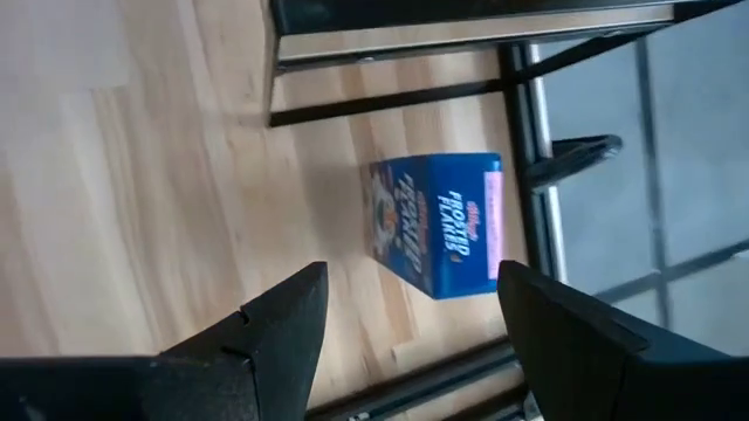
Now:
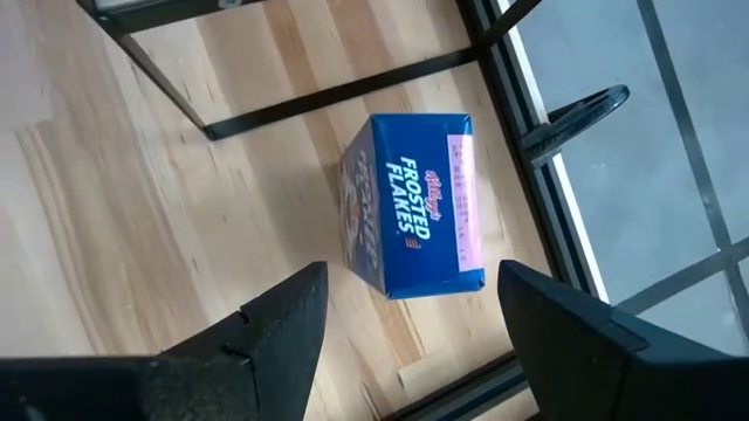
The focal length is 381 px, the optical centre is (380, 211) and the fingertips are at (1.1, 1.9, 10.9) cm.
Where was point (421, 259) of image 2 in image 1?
[462, 270]
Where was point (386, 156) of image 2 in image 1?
[438, 190]
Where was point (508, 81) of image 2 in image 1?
[527, 117]
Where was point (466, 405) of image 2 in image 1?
[444, 382]
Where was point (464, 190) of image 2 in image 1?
[494, 216]
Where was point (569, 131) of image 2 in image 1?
[570, 170]
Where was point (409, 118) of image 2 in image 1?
[456, 158]
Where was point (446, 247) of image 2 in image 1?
[480, 261]
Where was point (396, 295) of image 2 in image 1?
[440, 297]
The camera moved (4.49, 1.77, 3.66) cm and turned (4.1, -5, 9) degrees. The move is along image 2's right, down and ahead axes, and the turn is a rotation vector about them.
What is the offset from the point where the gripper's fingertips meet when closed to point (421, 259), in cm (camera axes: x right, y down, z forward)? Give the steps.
In image 1: (462, 270)
Lens distortion: small
Without the rotation = (462, 270) rotated by (-4.1, 5, -9) degrees = (510, 283)
Parallax in x = 510 - 421 = 89 px
Pixels from centre = 510 - 380 = 130 px
Depth = (focal length · move right - pixels from centre · move ahead) / parallax = (381 · 4.49 - 130 · 3.66) / 89 = (1710.69 - 475.8) / 89 = 1234.89 / 89 = 13.9 cm
Right of the camera = (x - centre x) · depth / focal length = (421 - 380) · 13.9 / 381 = 1.5 cm
Down from the camera = (y - centre y) · depth / focal length = (259 - 211) · 13.9 / 381 = 1.8 cm
From the fingertips = (right, down, depth) - fingertips = (1.5, 1.8, 13.9) - (1.1, 1.9, 10.9) = (0.4, -0.1, 3.0) cm
Is that point where the fingertips would close? no
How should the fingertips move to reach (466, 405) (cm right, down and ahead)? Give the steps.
In image 1: (444, 382)
Lens distortion: small
Without the rotation = (444, 382) rotated by (-4.1, 5, -9) degrees = (512, 404)
Parallax in x = 512 - 466 = 46 px
Pixels from centre = 512 - 380 = 132 px
Depth = (focal length · move right - pixels from centre · move ahead) / parallax = (381 · 4.49 - 132 · 3.66) / 46 = (1710.69 - 483.12) / 46 = 1227.57 / 46 = 26.7 cm
Right of the camera = (x - centre x) · depth / focal length = (466 - 380) · 26.7 / 381 = 6.0 cm
Down from the camera = (y - centre y) · depth / focal length = (405 - 211) · 26.7 / 381 = 13.6 cm
From the fingertips = (right, down, depth) - fingertips = (6.0, 13.6, 26.7) - (1.1, 1.9, 10.9) = (4.9, 11.7, 15.8) cm
Is that point where the fingertips would close? no
